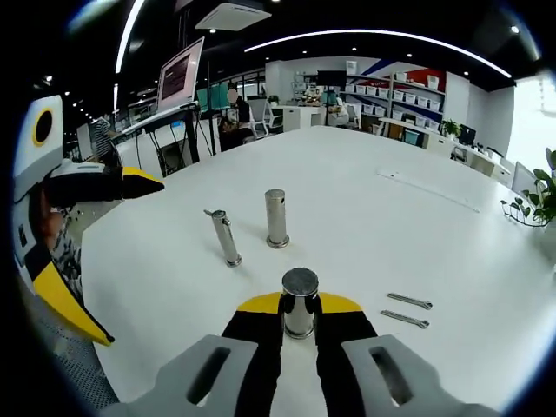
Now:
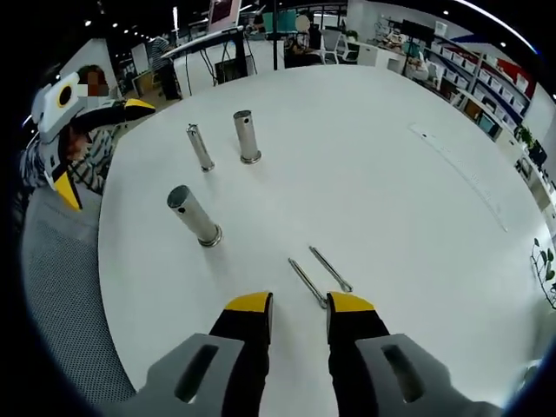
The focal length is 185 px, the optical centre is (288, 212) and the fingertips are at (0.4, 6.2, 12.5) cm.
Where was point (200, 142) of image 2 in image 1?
[228, 231]
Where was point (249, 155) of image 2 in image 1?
[279, 238]
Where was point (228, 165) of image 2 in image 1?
[259, 253]
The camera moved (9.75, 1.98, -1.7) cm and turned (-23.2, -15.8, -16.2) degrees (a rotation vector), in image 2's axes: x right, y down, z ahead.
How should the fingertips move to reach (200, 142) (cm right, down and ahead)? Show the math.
Match in image 1: (228, 231)
Lens distortion: too large to triangulate
Depth ≈ 17.7 cm
Right of the camera ≈ -9.8 cm
Down from the camera ≈ -7.8 cm
From the fingertips = (right, down, depth) - fingertips = (-9.8, -7.8, 17.7) - (0.4, 6.2, 12.5) = (-10.2, -14.0, 5.2) cm
Would closing now pinch that exact spot? no
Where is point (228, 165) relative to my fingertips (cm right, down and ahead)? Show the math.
Match in image 1: (259, 253)
Lens distortion: small
Without the rotation = (259, 253) rotated by (23.2, 15.8, 16.2) degrees = (311, 175)
Parallax in x = 311 - 228 = 83 px
Pixels from centre = 311 - 288 = 23 px
Depth = (focal length · move right - pixels from centre · move ahead) / parallax = (185 · 9.75 - 23 · (-1.7)) / 83 = (1803.75 - (-39.1)) / 83 = 1842.85 / 83 = 22.2 cm
Right of the camera ≈ -7.6 cm
Down from the camera ≈ -6.0 cm
From the fingertips = (right, down, depth) - fingertips = (-7.6, -6.0, 22.2) - (0.4, 6.2, 12.5) = (-8.0, -12.2, 9.7) cm
Would closing now pinch that exact spot? no
